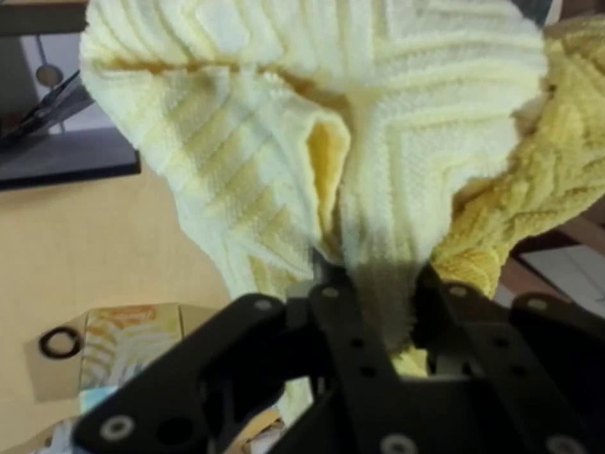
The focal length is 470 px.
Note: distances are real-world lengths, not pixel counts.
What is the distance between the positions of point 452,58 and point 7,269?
21.93 inches

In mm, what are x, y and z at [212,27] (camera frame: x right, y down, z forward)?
(-25, -55, 129)

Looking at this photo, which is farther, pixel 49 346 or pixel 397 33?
pixel 49 346

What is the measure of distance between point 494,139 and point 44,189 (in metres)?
0.485

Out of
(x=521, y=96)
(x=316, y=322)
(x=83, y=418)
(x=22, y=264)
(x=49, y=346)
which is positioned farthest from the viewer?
(x=49, y=346)

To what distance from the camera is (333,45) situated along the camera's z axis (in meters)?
0.126

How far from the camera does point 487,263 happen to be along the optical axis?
0.488 feet

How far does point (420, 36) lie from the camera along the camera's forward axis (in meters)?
0.124

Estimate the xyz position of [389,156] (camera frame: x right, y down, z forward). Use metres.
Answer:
(0.023, -0.019, 0.127)

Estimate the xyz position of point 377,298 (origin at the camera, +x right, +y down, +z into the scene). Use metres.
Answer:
(0.021, 0.020, 0.134)

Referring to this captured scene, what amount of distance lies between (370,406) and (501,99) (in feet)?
0.304

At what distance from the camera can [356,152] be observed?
0.128 metres

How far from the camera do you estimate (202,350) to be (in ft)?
0.332

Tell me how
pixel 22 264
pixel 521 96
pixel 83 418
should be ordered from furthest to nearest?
pixel 22 264
pixel 521 96
pixel 83 418

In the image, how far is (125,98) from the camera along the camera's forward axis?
0.132 m

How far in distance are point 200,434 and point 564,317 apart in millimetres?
90

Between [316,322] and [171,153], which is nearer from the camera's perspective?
[316,322]

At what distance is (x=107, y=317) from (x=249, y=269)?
19.71 inches

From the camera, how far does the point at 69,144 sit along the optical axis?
17.30 inches

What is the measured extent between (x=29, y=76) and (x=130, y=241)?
20.7 cm

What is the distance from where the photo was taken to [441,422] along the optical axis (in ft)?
0.280

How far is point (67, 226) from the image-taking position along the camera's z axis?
0.520 meters

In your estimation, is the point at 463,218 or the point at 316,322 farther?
the point at 463,218
